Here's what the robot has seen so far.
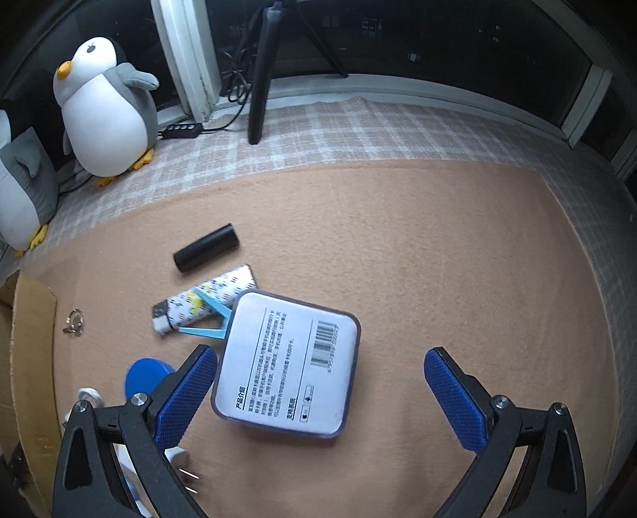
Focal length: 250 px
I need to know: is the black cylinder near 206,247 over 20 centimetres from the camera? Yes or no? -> No
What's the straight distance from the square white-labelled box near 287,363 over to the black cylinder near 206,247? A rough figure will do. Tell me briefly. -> It's about 10 centimetres.
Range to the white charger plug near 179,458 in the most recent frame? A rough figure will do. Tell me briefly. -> Depth: 10 centimetres.
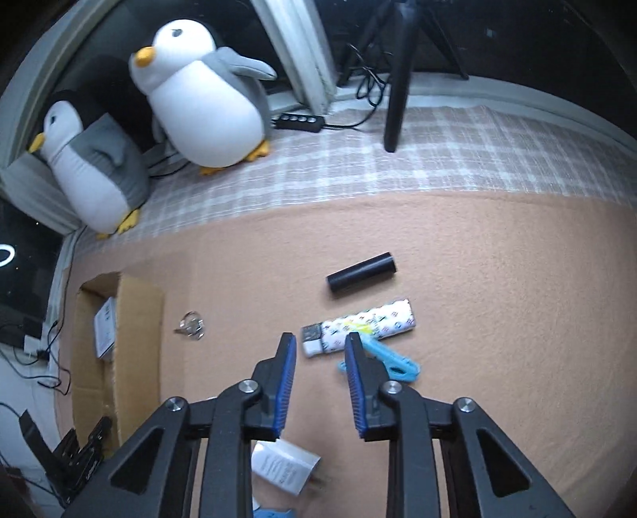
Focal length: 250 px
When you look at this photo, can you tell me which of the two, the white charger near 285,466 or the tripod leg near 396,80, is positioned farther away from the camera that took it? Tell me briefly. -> It would be the tripod leg.
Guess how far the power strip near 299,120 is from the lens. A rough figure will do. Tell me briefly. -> Its depth is about 26 centimetres.
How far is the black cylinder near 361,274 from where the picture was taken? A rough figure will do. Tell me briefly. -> 18 centimetres.
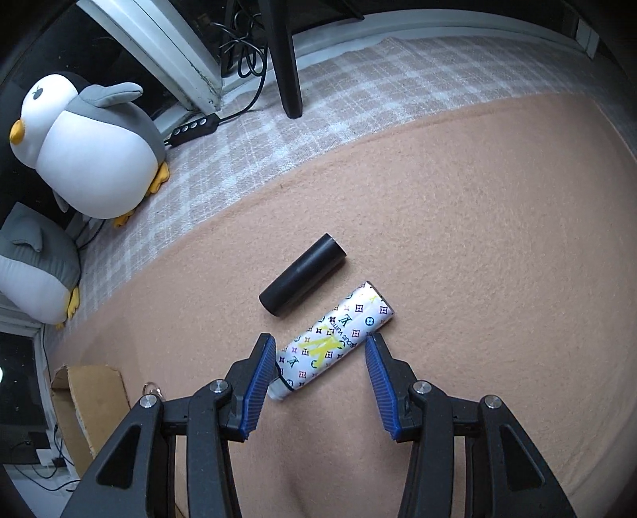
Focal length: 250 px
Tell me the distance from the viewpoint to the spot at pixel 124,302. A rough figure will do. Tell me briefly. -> Looks like 19 centimetres.
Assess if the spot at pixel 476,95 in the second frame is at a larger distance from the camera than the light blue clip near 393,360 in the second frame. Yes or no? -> Yes
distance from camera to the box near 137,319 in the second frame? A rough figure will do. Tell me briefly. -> Around 19 centimetres.
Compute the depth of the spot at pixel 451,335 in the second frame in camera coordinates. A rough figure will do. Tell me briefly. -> Approximately 16 centimetres.
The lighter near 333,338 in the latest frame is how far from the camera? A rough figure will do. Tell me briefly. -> Roughly 12 centimetres.
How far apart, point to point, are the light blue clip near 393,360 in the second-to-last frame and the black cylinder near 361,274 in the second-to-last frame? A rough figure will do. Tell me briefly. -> Close to 7 centimetres.
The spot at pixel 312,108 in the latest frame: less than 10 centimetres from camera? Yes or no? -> No
